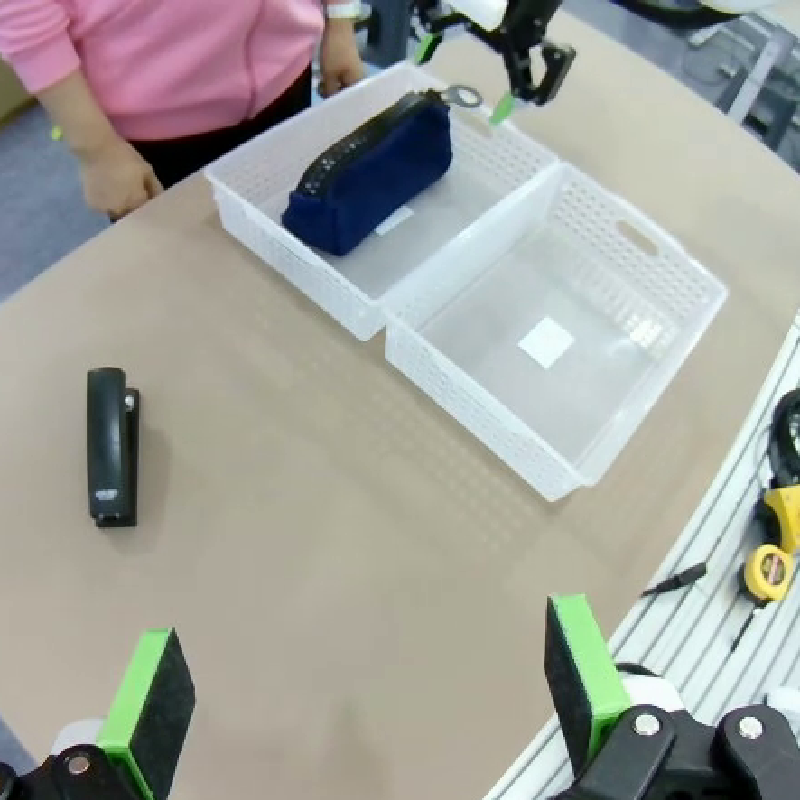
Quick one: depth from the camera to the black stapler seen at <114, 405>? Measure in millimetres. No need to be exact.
479 mm
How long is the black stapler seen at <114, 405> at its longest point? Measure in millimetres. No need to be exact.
119 mm
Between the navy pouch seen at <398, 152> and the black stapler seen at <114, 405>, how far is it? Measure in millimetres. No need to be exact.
365 mm
